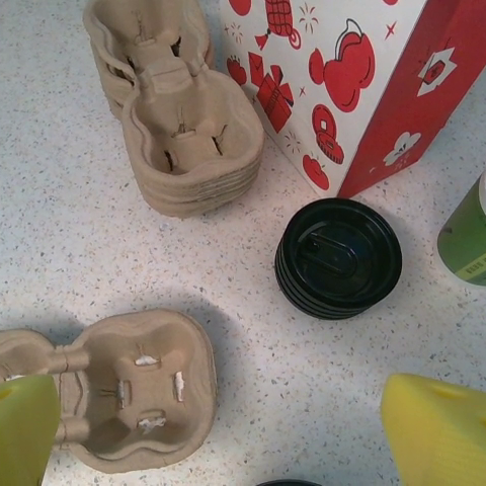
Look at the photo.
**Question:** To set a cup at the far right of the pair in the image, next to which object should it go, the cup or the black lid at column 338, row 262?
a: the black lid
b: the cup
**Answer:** b

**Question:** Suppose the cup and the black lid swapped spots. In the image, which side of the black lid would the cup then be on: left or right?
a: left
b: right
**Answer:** a

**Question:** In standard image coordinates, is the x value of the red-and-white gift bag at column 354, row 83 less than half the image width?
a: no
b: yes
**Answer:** a

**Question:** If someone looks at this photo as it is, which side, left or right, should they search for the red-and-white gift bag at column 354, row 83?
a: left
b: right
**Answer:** b

